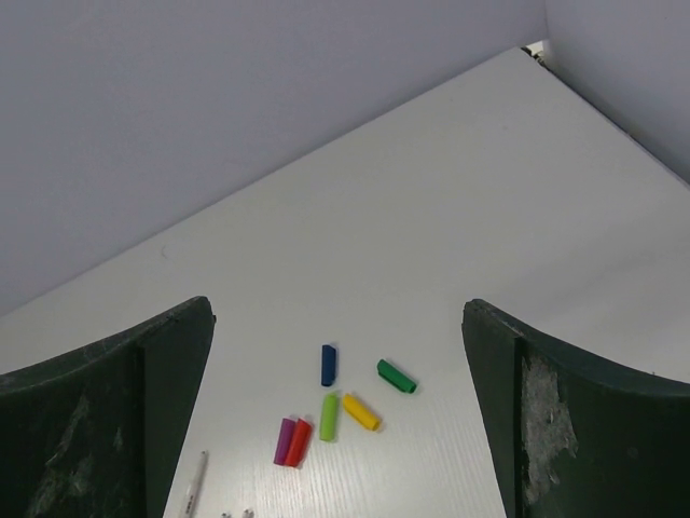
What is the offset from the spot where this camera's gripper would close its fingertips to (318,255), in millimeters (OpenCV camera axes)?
(-40, -18, 380)

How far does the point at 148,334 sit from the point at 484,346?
0.305 feet

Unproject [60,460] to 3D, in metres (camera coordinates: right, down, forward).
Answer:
(-0.052, 0.036, 0.074)

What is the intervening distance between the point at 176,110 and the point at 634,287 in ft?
1.895

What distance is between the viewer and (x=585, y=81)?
553mm

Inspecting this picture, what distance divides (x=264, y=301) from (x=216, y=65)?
0.313 metres

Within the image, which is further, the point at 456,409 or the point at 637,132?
the point at 637,132

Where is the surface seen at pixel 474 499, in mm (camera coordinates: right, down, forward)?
(91, 181, 312)

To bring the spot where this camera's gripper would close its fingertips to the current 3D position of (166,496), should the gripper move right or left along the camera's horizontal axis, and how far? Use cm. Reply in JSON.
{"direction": "left", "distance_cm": 4.8}

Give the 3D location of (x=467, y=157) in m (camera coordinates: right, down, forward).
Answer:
(0.140, -0.121, 0.520)

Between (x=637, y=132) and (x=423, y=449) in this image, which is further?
(x=637, y=132)

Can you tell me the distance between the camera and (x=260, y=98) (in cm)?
59.4

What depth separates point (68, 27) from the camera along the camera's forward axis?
0.483m

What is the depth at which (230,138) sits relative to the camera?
0.628 meters

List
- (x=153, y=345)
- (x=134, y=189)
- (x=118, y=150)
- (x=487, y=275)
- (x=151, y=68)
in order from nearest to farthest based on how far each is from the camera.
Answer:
(x=153, y=345) < (x=487, y=275) < (x=151, y=68) < (x=118, y=150) < (x=134, y=189)

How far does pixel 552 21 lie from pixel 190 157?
21.69 inches

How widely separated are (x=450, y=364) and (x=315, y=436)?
0.142 meters

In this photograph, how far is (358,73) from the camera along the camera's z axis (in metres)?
0.598

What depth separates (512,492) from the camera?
0.343 feet

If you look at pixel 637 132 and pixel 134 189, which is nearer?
pixel 637 132

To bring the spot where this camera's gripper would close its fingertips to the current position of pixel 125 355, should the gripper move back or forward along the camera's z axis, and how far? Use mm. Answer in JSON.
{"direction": "back", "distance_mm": 54}

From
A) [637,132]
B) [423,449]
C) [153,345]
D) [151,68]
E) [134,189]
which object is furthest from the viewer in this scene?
[134,189]

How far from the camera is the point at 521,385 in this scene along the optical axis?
0.321 ft

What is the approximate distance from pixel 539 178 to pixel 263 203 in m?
0.385

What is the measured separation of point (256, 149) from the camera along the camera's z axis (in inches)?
25.61

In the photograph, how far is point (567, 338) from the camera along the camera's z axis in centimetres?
35.1

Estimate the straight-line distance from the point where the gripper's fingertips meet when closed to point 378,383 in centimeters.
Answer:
26.9
